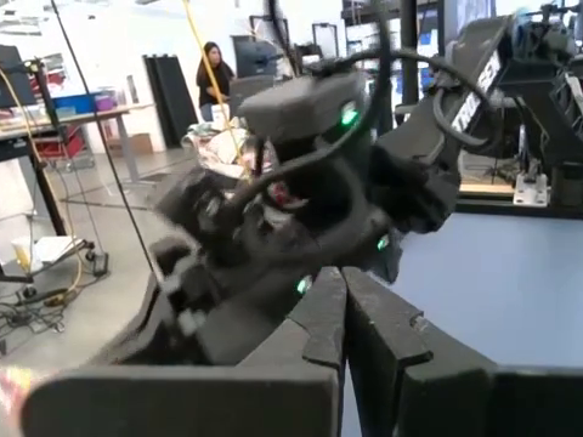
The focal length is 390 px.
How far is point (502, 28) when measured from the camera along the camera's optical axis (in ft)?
1.093

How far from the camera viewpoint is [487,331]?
1.283 feet

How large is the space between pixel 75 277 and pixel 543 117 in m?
2.734

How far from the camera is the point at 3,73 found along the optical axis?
2.359 m

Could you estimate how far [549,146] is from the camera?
0.582 m

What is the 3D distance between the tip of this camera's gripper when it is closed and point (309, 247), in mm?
108

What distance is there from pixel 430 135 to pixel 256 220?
0.159 meters

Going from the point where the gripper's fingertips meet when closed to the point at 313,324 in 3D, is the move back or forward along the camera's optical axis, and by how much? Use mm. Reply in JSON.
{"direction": "back", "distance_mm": 39}

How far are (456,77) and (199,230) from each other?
0.804 ft

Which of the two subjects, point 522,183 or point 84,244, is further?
point 84,244

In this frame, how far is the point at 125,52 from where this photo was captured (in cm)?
509.4

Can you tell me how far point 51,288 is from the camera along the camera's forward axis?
249.0 centimetres

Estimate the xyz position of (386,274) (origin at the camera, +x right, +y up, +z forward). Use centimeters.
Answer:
(6.5, -3.9, 26.6)

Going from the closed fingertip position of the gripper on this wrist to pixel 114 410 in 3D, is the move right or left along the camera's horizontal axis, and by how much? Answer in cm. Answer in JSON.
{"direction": "left", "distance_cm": 3.0}

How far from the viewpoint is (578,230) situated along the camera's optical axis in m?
0.563

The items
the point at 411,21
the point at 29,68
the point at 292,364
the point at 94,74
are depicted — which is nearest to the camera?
the point at 292,364

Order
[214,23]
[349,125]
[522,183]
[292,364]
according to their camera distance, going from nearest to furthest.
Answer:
1. [292,364]
2. [349,125]
3. [522,183]
4. [214,23]

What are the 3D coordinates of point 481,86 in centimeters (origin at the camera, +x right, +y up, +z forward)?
(16.0, 11.1, 32.5)

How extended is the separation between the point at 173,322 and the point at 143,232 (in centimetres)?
331.5

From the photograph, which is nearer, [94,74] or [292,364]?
[292,364]

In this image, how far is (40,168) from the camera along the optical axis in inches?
104.77

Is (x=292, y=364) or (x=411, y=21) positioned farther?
(x=411, y=21)

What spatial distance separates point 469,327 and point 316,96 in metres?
0.320

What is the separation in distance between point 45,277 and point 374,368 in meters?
3.068

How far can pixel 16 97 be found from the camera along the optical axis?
2.480 m

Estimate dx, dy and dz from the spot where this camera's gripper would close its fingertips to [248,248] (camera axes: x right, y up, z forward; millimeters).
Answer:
(-37, 5, 99)

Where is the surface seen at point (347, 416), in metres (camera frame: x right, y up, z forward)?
(0.047, -0.163, 0.319)
